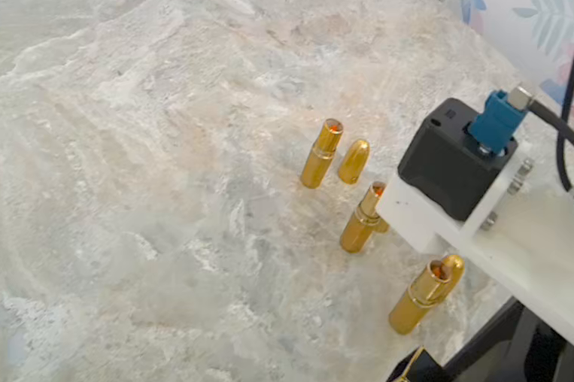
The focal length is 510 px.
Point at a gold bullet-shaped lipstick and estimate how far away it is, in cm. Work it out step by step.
Pixel: (322, 152)
Endpoints: (308, 186), (335, 119)
Apparent size = sqrt((335 - 308)**2 + (186 - 119)**2) = 72 px
True size ~ 6.0 cm
Depth = focal length * true size / apparent size = 510 * 6.0 / 72 = 42.5 cm
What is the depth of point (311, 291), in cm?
35.6
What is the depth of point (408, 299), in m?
0.341
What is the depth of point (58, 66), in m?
0.434
